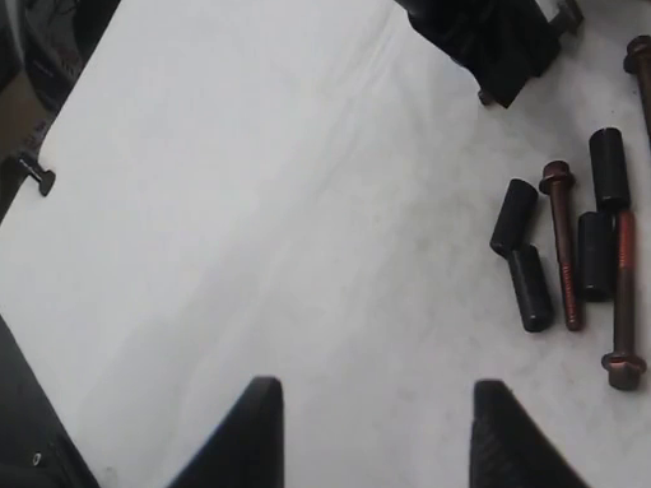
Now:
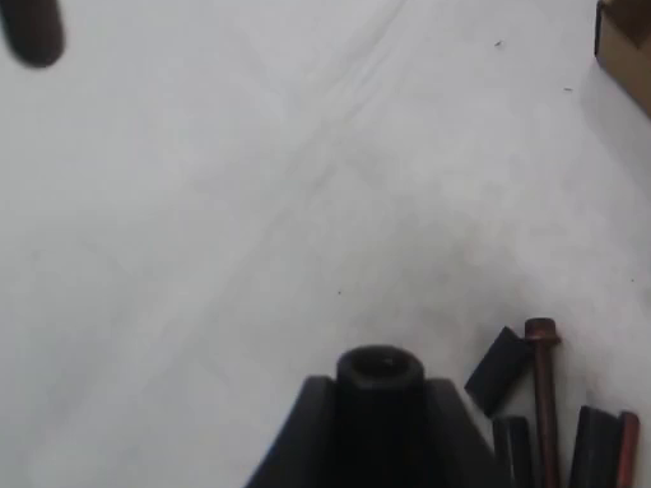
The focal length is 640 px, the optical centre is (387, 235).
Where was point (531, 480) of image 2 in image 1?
[556, 308]
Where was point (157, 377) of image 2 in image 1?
[248, 329]
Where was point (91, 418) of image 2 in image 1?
[202, 377]
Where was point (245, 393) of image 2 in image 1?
[317, 319]
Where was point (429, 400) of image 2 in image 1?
on the gripper
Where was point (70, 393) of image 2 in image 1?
[185, 361]
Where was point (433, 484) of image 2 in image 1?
on the gripper
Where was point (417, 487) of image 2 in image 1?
on the gripper
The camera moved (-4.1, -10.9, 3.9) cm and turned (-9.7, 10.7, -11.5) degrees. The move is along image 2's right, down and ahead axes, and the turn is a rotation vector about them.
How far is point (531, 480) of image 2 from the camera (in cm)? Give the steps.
Same point in image 1: (556, 308)
Lens distortion: small
Corrected for the turn = (556, 308) rotated by (9.7, -10.7, 11.5) degrees = (426, 218)
Disparity in y = 218 - 480 = -262 px
Pixels from centre = 218 - 235 = -17 px
Depth = (focal length * move down - pixels from centre * move ahead) / disparity = (640 * (-10.9) - (-17) * 3.9) / (-262) = (-6976 - (-66.3)) / (-262) = -6909.7 / (-262) = 26.4 cm
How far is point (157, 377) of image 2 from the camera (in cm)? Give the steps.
Same point in image 1: (248, 329)
Lens distortion: small
Corrected for the turn = (248, 329) rotated by (9.7, -10.7, 11.5) degrees = (112, 179)
Disparity in y = 179 - 377 = -198 px
Pixels from centre = 179 - 235 = -56 px
Depth = (focal length * move down - pixels from centre * move ahead) / disparity = (640 * (-10.9) - (-56) * 3.9) / (-198) = (-6976 - (-218.4)) / (-198) = -6757.6 / (-198) = 34.1 cm
